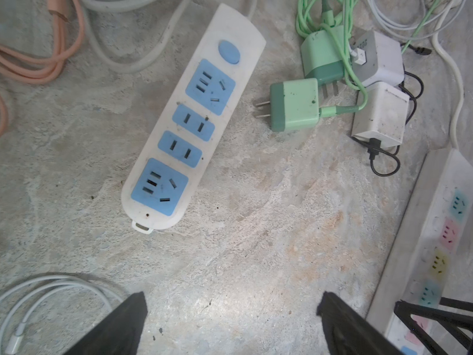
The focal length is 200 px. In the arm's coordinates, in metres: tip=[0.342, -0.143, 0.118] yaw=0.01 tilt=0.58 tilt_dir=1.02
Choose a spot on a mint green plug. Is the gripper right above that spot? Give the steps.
Mint green plug: at (294, 104)
Going straight down, the gripper lands at: (199, 242)
Gap right in the image ≈ 0.083 m
Gap up in the image ≈ 0.124 m
Image right, in the arm's axes = (cos(yaw), sin(yaw)) = (cos(0.01), sin(0.01)) = (1.000, 0.010)
Image up, in the arm's axes = (-sin(yaw), cos(yaw)) = (-0.010, 1.000)
Move = gap right × image right + gap up × image up = 0.083 × (1.000, 0.010) + 0.124 × (-0.010, 1.000) = (0.082, 0.125) m
New position = tip + move = (0.342, -0.143) + (0.082, 0.125) = (0.424, -0.018) m
Distance to move = √(0.082² + 0.125²) = 0.149 m
Lined up (within 0.02 m)? 0.149 ≥ 0.02, so no
